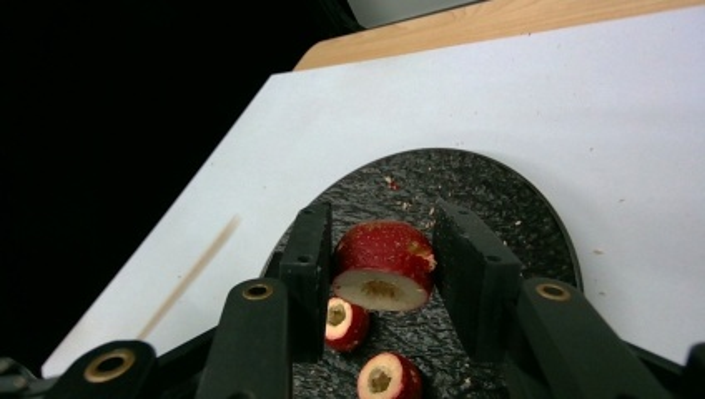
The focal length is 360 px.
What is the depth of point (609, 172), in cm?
19.3
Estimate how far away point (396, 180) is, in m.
0.258
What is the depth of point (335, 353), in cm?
21.8
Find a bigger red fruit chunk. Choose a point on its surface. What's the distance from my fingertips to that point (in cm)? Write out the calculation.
Where the fingertips would meet: at (380, 220), depth ≈ 11.2 cm
Bigger red fruit chunk: at (383, 253), depth ≈ 9.0 cm
Ahead = object depth - fingertip depth = 9.0 - 11.2 = -2.2 cm
Right of the fingertips ≈ -0.1 cm
Down from the fingertips ≈ 0.7 cm
Distance = √(ahead² + right² + down²) = √((-2.2)² + (-0.1)² + 0.7²) = 2.3 cm
